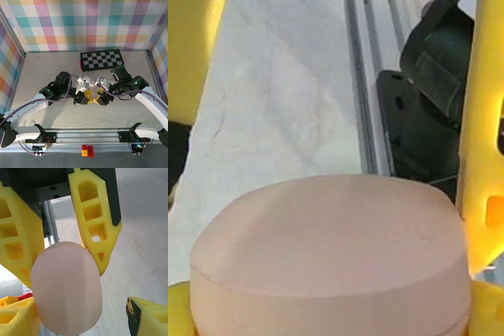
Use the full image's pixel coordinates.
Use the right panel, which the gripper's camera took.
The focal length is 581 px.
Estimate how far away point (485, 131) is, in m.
0.088
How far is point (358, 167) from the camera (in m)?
0.469
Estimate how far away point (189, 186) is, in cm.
41.6
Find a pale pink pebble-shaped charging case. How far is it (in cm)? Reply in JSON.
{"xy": [332, 317], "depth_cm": 6.3}
